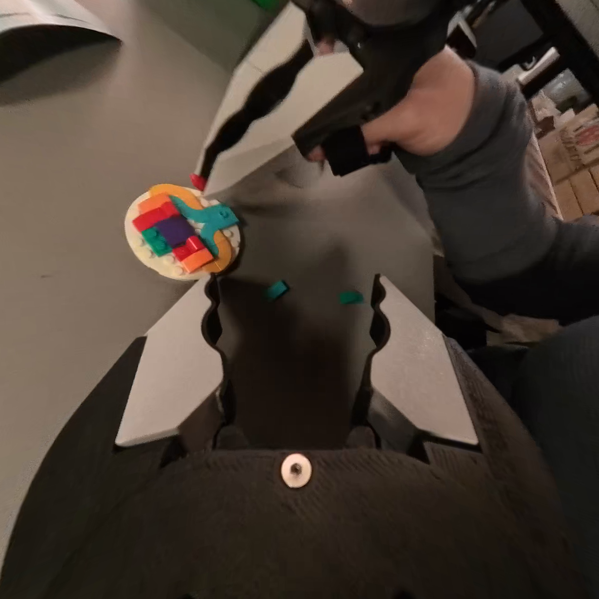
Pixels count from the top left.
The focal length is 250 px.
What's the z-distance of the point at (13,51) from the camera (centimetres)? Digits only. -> 14.2
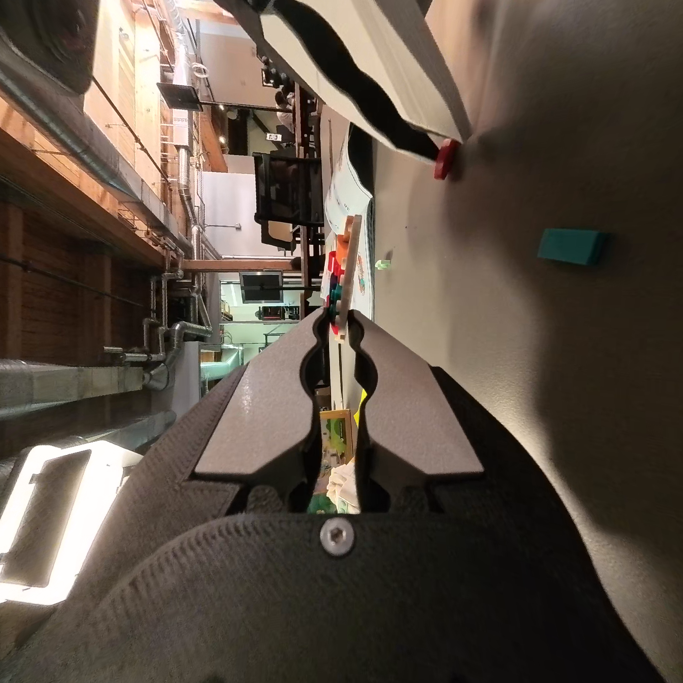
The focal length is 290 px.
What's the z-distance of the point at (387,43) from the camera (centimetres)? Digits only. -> 9.6
